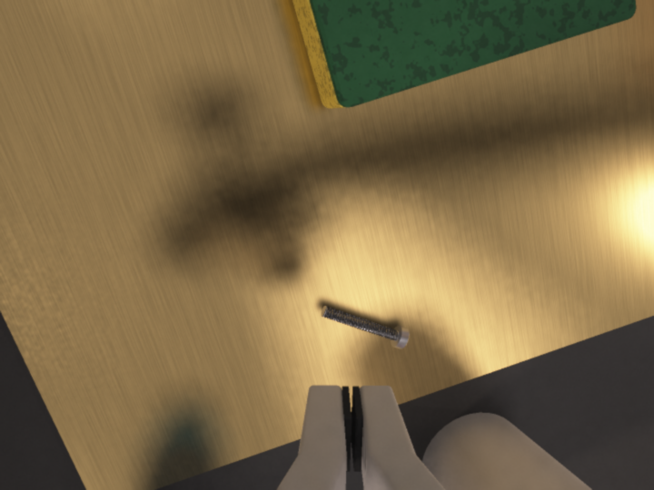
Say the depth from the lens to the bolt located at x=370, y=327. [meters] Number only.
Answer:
0.214
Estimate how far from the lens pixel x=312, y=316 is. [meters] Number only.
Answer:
0.215
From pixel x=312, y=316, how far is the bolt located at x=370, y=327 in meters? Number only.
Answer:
0.025
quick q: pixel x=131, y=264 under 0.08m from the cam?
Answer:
Nope.
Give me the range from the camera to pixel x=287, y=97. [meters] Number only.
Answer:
0.192
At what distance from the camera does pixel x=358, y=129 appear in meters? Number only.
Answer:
0.200
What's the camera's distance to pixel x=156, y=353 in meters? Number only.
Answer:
0.206
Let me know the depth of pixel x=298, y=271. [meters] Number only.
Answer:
0.209
